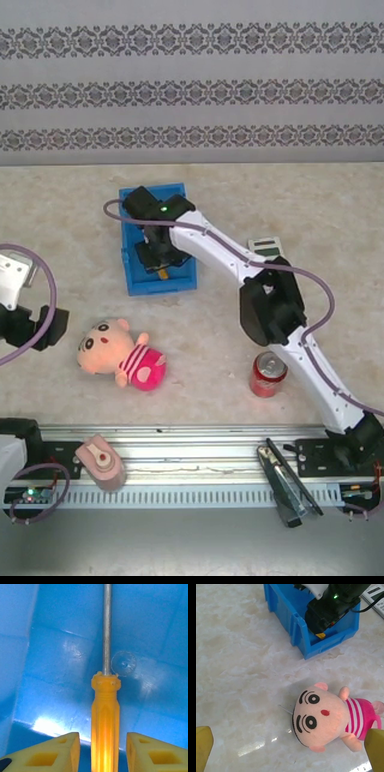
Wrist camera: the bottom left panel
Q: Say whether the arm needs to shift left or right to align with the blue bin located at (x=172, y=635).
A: right
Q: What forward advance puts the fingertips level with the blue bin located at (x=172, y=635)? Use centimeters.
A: approximately 3.9cm
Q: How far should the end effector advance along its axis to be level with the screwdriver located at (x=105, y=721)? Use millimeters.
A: approximately 10mm
